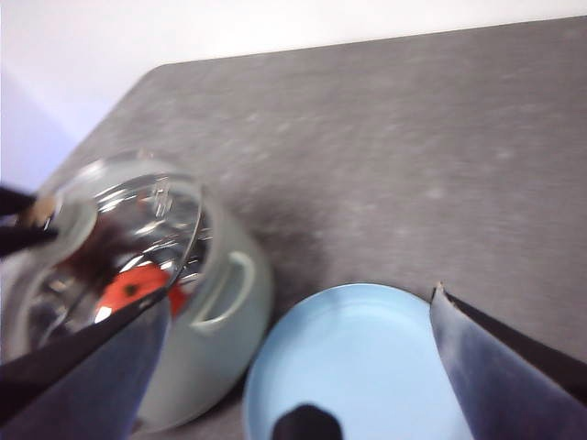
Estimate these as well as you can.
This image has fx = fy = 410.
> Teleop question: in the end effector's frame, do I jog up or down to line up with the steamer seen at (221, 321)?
down
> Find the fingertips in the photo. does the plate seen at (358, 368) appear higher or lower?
lower
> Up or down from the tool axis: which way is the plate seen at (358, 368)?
down
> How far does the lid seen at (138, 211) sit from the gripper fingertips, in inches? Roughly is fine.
14 inches
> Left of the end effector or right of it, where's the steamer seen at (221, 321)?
left
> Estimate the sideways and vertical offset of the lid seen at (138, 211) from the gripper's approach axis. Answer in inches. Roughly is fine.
7 inches left, 3 inches down
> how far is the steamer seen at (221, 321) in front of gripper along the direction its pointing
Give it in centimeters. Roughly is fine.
15 centimeters
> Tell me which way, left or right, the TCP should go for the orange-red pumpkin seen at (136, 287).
left
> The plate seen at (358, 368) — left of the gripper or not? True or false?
false
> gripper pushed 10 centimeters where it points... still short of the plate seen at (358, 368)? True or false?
true
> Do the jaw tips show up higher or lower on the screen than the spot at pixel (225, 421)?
higher
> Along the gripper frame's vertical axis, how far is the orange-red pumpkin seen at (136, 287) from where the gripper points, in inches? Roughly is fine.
5 inches down
